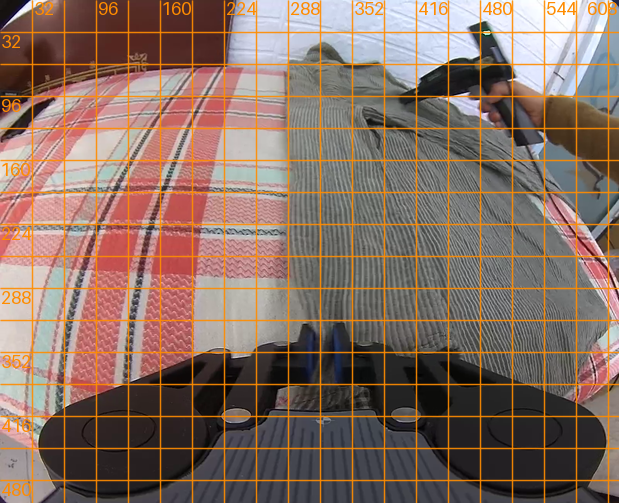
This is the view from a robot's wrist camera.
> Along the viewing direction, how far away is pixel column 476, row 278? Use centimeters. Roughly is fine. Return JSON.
{"result_cm": 22}
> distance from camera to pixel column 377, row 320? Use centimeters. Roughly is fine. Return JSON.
{"result_cm": 17}
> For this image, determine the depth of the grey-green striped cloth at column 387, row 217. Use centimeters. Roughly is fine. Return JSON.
{"result_cm": 24}
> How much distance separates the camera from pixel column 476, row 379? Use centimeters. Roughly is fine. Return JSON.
{"result_cm": 7}
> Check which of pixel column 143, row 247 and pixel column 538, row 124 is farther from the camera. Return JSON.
{"result": "pixel column 538, row 124"}
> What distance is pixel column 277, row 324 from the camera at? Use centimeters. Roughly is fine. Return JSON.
{"result_cm": 17}
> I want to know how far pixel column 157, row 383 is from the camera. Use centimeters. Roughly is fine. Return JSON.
{"result_cm": 7}
